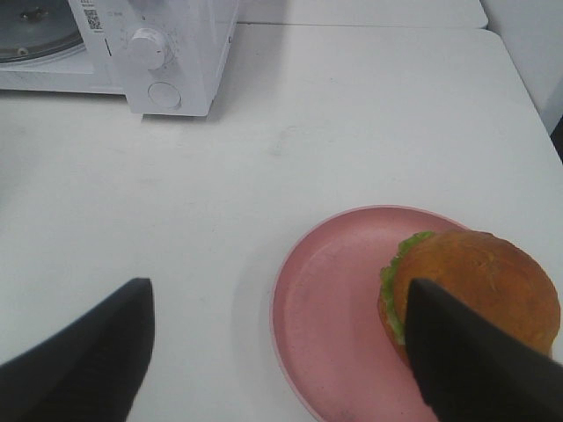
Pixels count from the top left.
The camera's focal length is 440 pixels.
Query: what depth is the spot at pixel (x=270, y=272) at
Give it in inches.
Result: 15.7
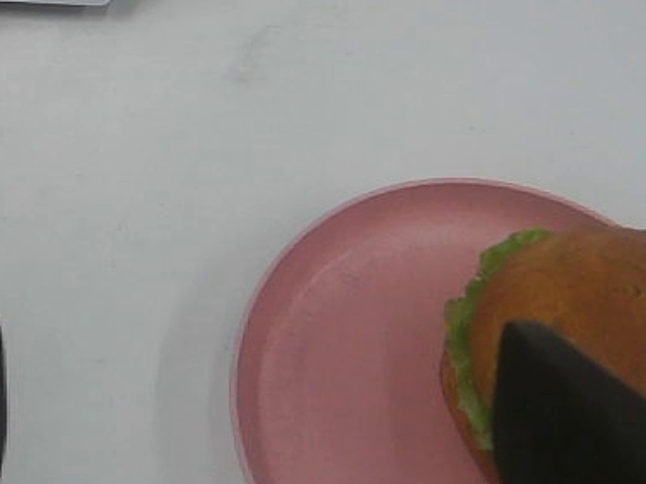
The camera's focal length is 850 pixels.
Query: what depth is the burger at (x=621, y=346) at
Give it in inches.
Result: 11.5
